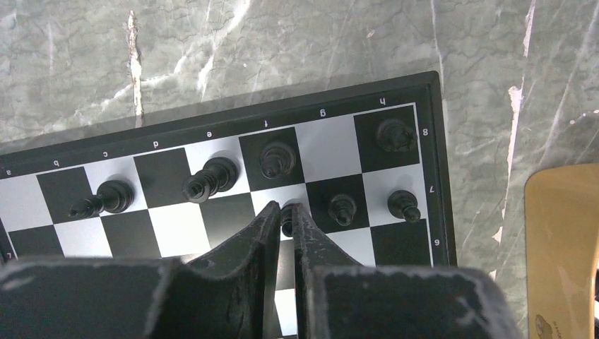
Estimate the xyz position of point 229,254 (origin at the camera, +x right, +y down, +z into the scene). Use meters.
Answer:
(-0.019, 0.023, 0.084)

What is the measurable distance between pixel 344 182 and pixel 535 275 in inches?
5.14

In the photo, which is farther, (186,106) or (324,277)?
(186,106)

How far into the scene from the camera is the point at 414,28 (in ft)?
0.549

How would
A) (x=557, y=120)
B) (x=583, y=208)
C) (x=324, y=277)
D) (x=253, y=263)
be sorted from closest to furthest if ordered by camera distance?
1. (x=324, y=277)
2. (x=253, y=263)
3. (x=583, y=208)
4. (x=557, y=120)

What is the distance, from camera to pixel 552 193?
16.0 centimetres

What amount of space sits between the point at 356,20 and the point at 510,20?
8.3 cm

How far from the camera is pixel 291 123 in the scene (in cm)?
16.5

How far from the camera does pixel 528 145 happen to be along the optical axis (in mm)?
175

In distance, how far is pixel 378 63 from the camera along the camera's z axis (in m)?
0.172

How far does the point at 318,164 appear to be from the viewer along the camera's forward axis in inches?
6.63

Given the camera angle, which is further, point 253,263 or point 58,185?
point 58,185

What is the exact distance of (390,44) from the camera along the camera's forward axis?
0.170m

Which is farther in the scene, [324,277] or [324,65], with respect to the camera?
[324,65]

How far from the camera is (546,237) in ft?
0.546

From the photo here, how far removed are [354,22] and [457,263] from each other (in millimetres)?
151

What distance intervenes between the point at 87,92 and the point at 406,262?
0.218m

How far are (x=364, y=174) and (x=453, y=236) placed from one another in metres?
0.063

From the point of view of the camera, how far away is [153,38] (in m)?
0.177

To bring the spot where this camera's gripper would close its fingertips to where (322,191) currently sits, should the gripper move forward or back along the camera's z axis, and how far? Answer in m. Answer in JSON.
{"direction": "forward", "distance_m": 0.022}

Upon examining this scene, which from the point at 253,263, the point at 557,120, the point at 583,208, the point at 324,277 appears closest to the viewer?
the point at 324,277

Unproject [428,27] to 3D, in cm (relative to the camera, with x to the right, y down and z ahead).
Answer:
(7.2, -7.9, 16.7)

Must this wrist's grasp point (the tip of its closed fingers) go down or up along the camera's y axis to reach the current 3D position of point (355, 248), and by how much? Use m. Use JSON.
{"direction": "down", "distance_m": 0.027}

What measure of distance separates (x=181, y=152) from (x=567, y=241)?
0.679ft

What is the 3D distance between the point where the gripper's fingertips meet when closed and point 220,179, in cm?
3.8

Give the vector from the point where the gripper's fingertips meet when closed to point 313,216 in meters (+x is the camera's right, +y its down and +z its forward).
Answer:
(0.015, 0.008, 0.025)

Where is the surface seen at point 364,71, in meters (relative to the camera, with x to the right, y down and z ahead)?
(0.037, -0.057, 0.173)
